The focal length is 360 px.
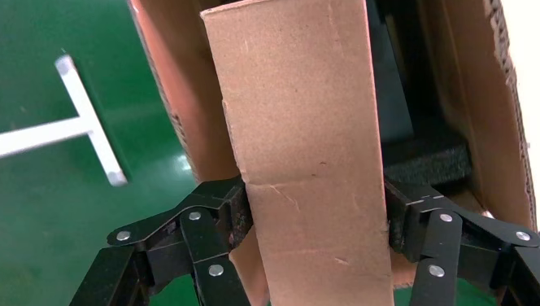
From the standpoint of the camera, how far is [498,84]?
29.5cm

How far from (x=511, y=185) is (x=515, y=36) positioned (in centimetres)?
14.1

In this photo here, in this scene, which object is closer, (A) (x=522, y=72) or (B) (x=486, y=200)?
(A) (x=522, y=72)

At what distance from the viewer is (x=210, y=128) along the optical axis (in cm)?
36.7

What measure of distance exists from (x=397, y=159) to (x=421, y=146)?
0.046 meters

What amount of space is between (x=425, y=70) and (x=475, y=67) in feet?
0.683

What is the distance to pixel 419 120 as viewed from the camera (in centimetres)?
55.8

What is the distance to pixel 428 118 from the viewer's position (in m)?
0.557

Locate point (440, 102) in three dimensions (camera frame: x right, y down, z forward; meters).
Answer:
(0.253, -0.075, 0.515)

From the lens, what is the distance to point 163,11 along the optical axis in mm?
329

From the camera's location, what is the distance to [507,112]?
0.293 metres

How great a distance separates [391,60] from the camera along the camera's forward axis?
505mm

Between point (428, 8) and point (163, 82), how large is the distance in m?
0.352

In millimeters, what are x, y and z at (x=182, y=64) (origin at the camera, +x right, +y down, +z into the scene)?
(-84, -85, 344)

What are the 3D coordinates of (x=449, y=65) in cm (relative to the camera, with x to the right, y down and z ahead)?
(22.0, -10.7, 42.6)

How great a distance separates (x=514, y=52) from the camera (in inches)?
10.63

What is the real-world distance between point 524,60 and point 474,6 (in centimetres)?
6.6

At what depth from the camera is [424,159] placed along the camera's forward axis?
0.441 metres

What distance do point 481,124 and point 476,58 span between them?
0.077 meters
